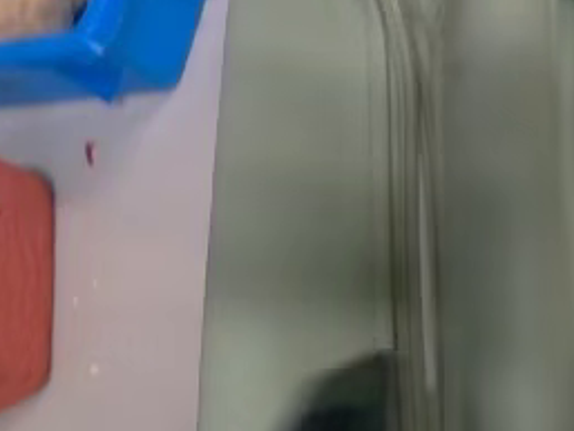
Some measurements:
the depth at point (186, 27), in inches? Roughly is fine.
17 inches from the camera.
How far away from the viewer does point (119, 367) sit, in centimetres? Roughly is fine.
About 40 centimetres from the camera.
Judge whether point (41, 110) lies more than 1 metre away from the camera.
no
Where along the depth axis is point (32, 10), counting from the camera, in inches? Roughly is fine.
19 inches, roughly.
